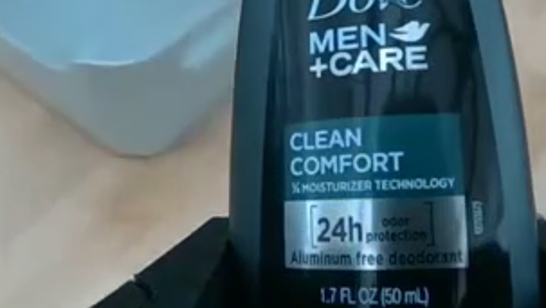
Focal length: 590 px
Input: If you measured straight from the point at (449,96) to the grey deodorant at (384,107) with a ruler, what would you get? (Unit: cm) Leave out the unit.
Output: 1
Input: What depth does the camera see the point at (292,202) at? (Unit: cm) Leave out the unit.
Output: 8
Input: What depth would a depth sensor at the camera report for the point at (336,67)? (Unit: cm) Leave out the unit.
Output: 8
